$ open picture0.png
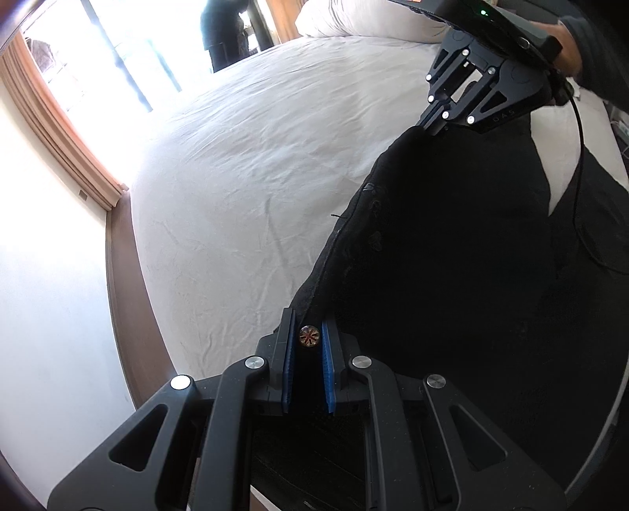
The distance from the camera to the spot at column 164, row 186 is 0.363 m.
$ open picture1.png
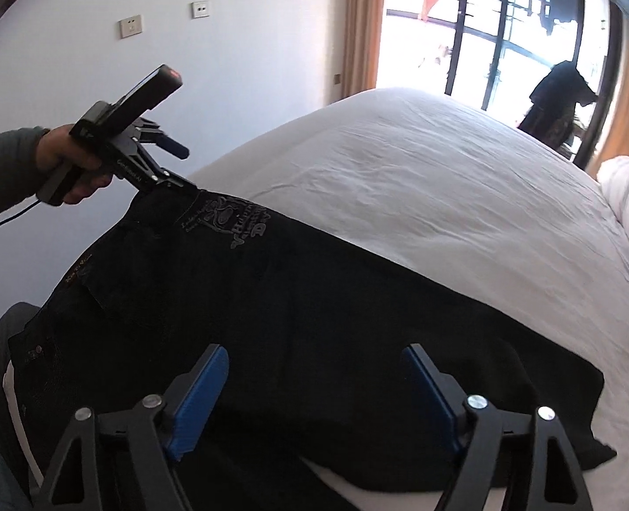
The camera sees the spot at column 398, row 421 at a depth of 0.175 m.
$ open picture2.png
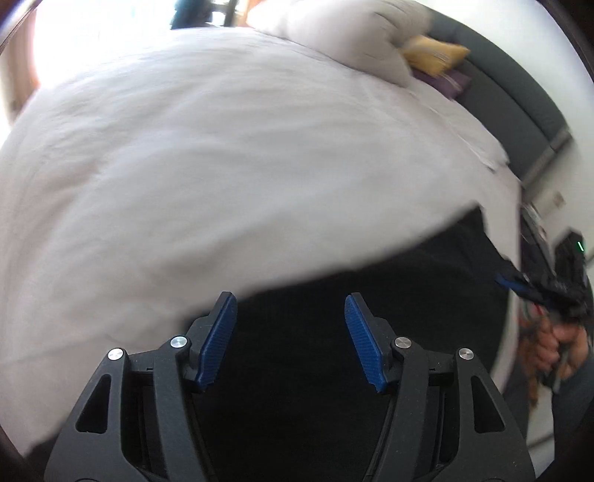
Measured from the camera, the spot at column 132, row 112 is 0.242 m away.
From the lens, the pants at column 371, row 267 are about 0.205 m away.
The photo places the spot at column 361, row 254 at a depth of 0.210 m.
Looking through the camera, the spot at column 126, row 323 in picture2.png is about 0.123 m away.
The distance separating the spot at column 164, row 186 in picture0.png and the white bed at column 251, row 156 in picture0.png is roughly 0.175 m.
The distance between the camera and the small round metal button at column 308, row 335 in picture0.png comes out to 0.106 m.
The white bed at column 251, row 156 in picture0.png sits 0.329 m from the camera.
